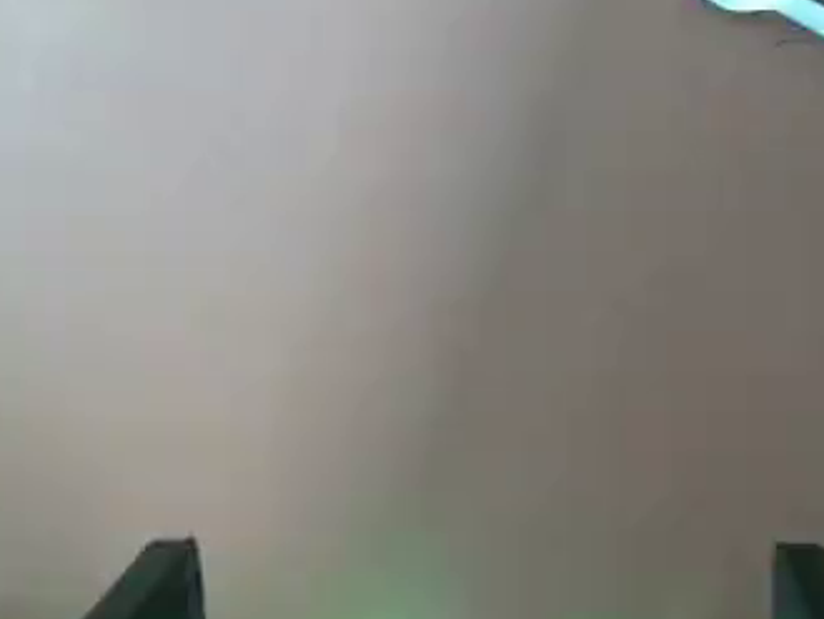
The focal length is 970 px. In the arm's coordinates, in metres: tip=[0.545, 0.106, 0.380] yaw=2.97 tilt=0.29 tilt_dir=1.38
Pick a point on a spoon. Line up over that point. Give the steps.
Spoon: pixel (820, 13)
Going straight down, the gripper lands at: (536, 34)
Offset right in the image ~ 0.146 m
Offset up in the image ~ 0.009 m
Image right, in the arm's axes = (cos(yaw), sin(yaw)) = (cos(2.97), sin(2.97)) = (-0.985, 0.171)
Image up, in the arm's axes = (-sin(yaw), cos(yaw)) = (-0.171, -0.985)
Move = offset right * image right + offset up * image up = 0.146 * (-0.985, 0.171) + 0.009 * (-0.171, -0.985) = (-0.145, 0.016) m
Goal = tip + move = (0.545, 0.106) + (-0.145, 0.016) = (0.400, 0.122) m
Length of the move = sqrt((-0.145)**2 + 0.016**2) = 0.146 m
Already lined up (within 0.02 m)? 0.146 >= 0.02, so no
